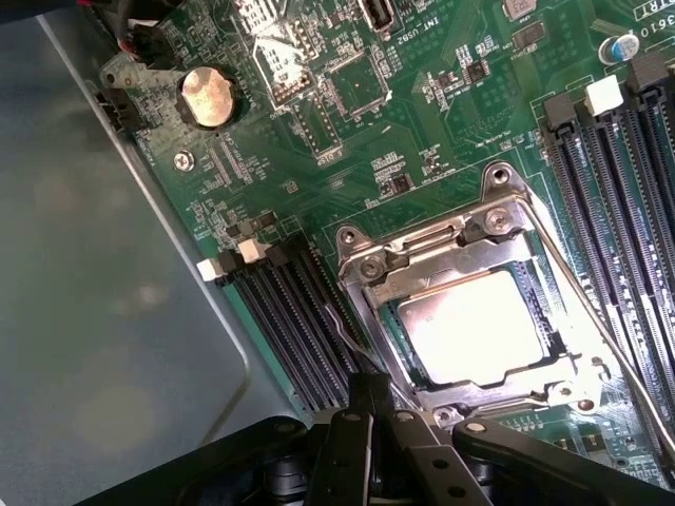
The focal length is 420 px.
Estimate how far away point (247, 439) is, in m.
0.093
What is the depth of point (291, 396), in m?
0.193
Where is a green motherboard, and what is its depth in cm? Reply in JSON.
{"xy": [373, 115], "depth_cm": 13.7}
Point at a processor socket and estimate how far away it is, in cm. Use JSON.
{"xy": [460, 343], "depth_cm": 15.1}
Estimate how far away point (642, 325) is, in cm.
13.7
